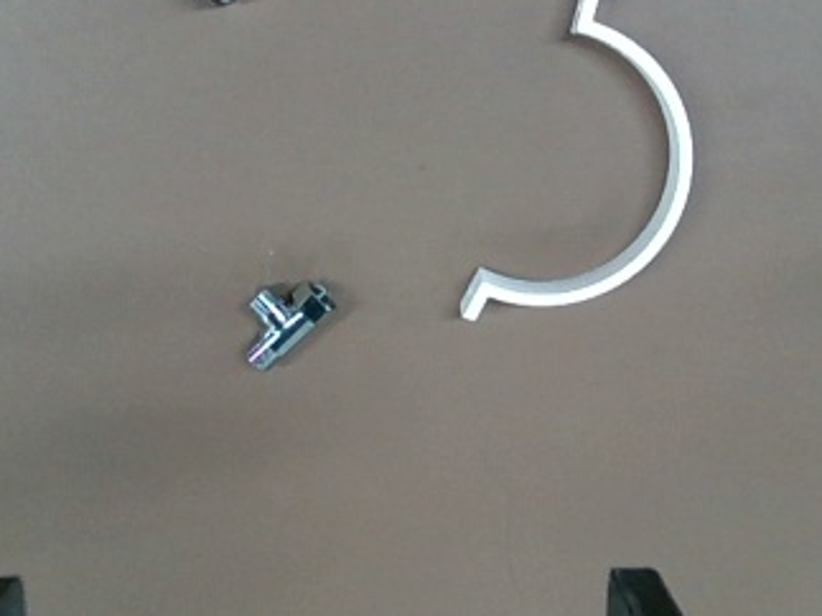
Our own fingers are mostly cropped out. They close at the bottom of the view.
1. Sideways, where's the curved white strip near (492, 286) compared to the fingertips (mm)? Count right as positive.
70
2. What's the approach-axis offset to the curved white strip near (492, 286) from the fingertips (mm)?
391
